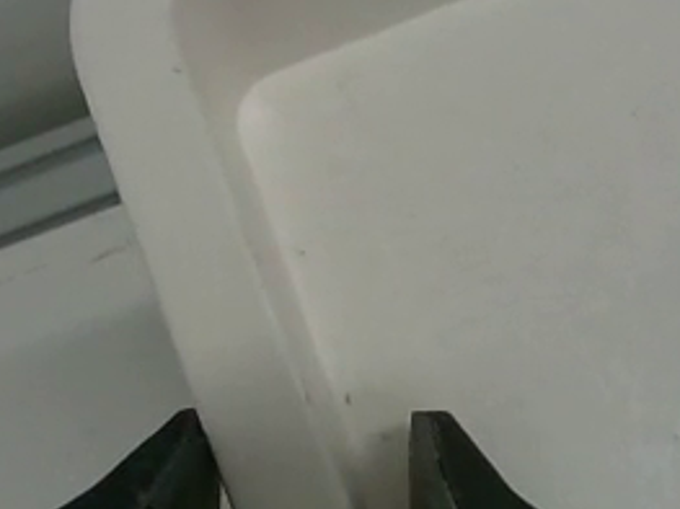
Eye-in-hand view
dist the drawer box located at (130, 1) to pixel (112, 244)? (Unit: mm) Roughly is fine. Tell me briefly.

About 290mm.

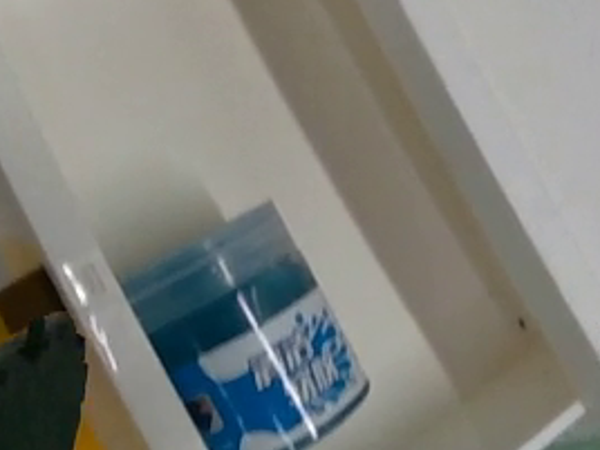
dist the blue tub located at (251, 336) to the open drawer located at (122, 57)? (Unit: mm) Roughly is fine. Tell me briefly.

About 121mm.

